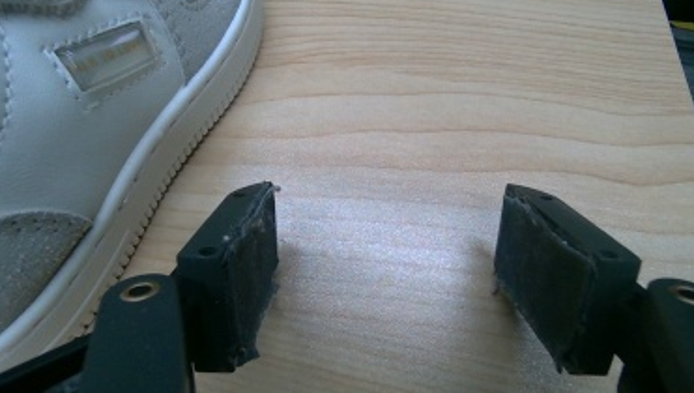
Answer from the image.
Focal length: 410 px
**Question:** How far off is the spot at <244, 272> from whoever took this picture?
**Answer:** About 0.072 m.

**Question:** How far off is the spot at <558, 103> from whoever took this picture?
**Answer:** About 0.135 m.

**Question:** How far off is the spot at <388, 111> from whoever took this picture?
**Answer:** About 0.135 m.

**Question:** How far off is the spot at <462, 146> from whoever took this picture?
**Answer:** About 0.127 m.

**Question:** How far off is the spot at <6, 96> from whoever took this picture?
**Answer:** About 0.076 m.

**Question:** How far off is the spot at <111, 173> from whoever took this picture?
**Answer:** About 0.100 m.

